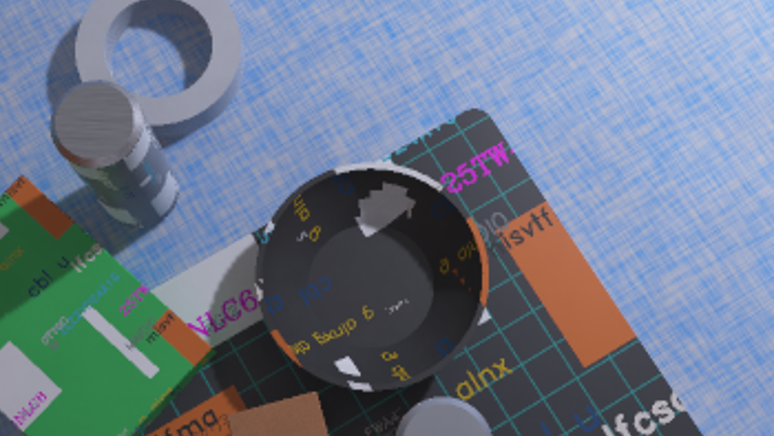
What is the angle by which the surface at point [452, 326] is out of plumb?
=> 38 degrees.
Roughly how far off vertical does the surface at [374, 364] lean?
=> 41 degrees.
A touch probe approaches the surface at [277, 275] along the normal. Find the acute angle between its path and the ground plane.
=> 38 degrees.
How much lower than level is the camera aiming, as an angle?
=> 74 degrees.
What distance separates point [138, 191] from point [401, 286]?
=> 18.7 cm.
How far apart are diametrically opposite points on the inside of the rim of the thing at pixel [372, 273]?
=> 14.3 cm.
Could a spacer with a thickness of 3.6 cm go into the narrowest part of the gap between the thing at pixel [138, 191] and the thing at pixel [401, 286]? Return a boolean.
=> True
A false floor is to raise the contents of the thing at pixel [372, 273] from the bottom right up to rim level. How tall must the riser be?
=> 3.5 cm.
